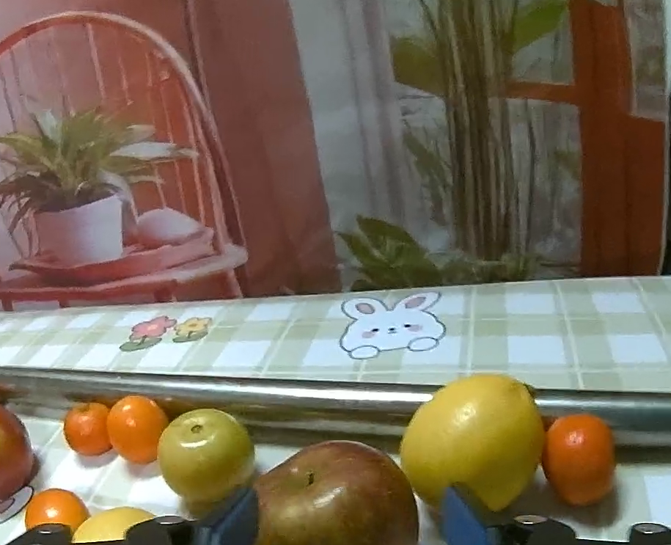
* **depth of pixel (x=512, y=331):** 349mm
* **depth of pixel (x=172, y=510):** 255mm
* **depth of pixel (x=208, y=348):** 399mm
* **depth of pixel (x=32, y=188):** 666mm
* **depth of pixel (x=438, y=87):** 549mm
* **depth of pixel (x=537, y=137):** 547mm
